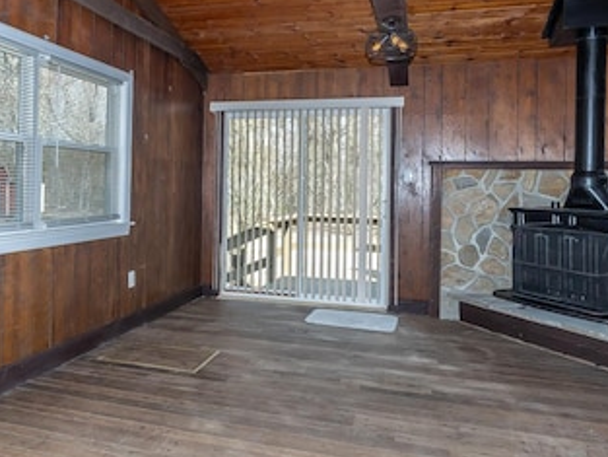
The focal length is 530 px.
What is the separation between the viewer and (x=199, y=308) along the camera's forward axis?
198 inches

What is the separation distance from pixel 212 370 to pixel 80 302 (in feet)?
3.42

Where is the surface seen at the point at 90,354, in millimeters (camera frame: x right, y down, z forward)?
(-1476, 853, 3562)

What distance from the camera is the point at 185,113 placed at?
16.5 feet

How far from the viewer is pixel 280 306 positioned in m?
5.25

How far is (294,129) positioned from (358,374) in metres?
2.71

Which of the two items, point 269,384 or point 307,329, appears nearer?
point 269,384

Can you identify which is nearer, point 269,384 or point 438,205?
point 269,384

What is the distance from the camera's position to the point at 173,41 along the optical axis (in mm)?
4550

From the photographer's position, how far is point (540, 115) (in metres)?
4.89

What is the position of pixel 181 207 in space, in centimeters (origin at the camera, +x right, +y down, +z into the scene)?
(-122, -22, 507)

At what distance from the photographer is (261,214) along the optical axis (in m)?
5.48

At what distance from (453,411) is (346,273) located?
2.43 m

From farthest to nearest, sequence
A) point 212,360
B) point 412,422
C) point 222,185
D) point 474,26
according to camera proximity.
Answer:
point 222,185
point 474,26
point 212,360
point 412,422

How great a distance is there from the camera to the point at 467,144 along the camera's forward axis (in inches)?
198

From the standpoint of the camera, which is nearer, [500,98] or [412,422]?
[412,422]

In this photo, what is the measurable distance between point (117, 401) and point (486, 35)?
3.97 meters

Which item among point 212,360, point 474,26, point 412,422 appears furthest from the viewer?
point 474,26

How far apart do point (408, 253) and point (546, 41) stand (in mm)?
2208

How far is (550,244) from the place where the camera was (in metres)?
4.37

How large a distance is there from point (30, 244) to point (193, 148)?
245cm

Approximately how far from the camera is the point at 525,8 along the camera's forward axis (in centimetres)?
411

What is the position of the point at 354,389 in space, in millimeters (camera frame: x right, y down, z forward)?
(274, 927, 3195)
